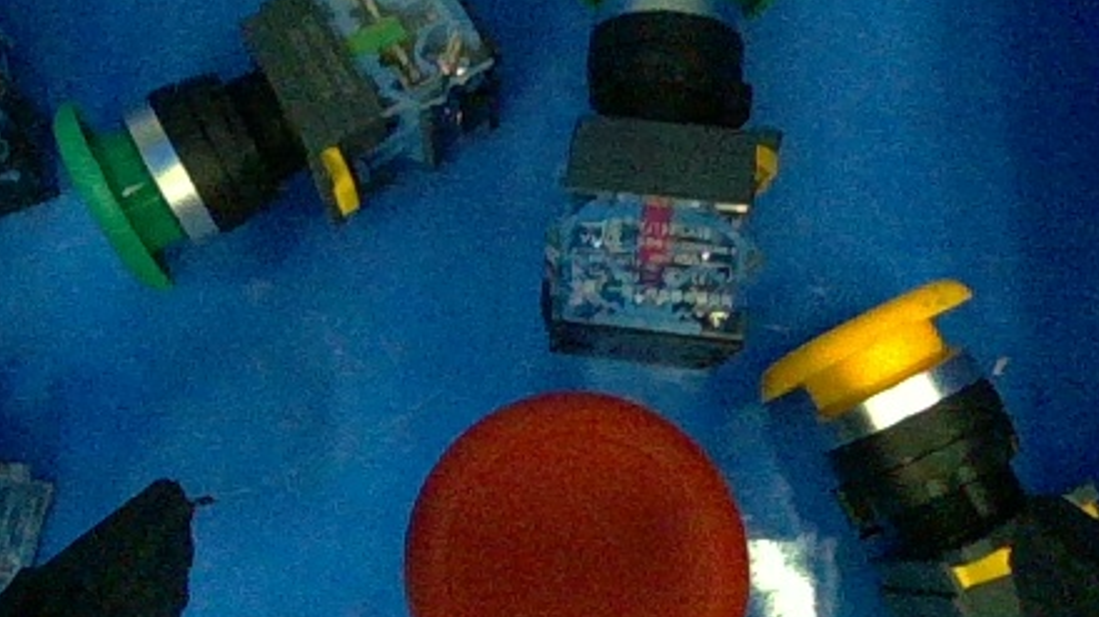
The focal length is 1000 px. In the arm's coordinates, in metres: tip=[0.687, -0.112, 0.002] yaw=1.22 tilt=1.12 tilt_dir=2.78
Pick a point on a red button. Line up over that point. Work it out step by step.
Red button: at (573, 565)
Going straight down, the gripper lands at: (572, 540)
Error right in the picture: about 0.001 m
Error up in the picture: about -0.002 m
Picture right, in the arm's axes = (cos(yaw), sin(yaw)) = (cos(1.22), sin(1.22)) = (0.344, 0.939)
Picture up, in the arm's axes = (-sin(yaw), cos(yaw)) = (-0.939, 0.344)
Move = error right * picture right + error up * picture up = 0.001 * (0.344, 0.939) + (-0.002) * (-0.939, 0.344) = (0.002, 0.000) m
Goal = tip + move = (0.687, -0.112) + (0.002, 0.000) = (0.689, -0.112) m
Distance to move = sqrt(0.002^2 + 0.000^2) = 0.002 m
Lined up already (within 0.02 m)? 0.002 < 0.02, so yes
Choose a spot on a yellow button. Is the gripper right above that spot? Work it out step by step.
Yellow button: at (872, 358)
Going straight down, the gripper lands at: (572, 540)
Error right in the picture: about 0.053 m
Error up in the picture: about 0.043 m
Picture right, in the arm's axes = (cos(yaw), sin(yaw)) = (cos(1.22), sin(1.22)) = (0.344, 0.939)
Picture up, in the arm's axes = (-sin(yaw), cos(yaw)) = (-0.939, 0.344)
Move = error right * picture right + error up * picture up = 0.053 * (0.344, 0.939) + 0.043 * (-0.939, 0.344) = (-0.022, 0.065) m
Goal = tip + move = (0.687, -0.112) + (-0.022, 0.065) = (0.665, -0.047) m
Distance to move = sqrt((-0.022)^2 + 0.065^2) = 0.069 m
Lined up (within 0.02 m)? 0.069 >= 0.02, so no
